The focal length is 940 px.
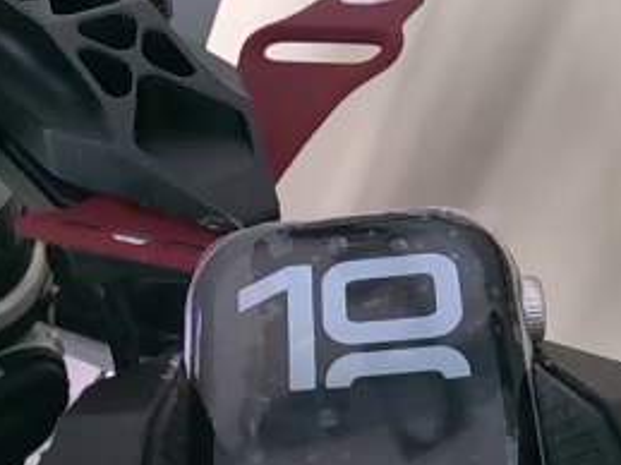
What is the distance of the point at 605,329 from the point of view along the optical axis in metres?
0.193

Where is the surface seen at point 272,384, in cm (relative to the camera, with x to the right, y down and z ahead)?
(-0.4, 1.5, 9.3)

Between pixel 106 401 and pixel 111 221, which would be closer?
pixel 106 401

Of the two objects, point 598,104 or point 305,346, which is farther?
point 598,104

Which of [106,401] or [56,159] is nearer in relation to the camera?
[106,401]

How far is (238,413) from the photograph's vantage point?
9.2 cm

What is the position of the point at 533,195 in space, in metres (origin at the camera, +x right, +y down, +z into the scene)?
(0.053, -0.009, 0.231)

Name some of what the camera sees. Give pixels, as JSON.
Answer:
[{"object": "dark red strap", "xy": [312, 70]}]

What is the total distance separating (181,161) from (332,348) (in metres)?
0.040

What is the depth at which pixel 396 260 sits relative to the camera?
3.85 inches

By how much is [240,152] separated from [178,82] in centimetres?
1.2

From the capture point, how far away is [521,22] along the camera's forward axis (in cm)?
25.9

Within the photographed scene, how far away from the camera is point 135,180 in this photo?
0.121 m

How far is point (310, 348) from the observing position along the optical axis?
0.094m

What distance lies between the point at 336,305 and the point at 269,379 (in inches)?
0.40

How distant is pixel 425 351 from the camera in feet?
0.304

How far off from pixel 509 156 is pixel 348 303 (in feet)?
0.520

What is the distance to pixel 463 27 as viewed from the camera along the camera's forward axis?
0.288 metres
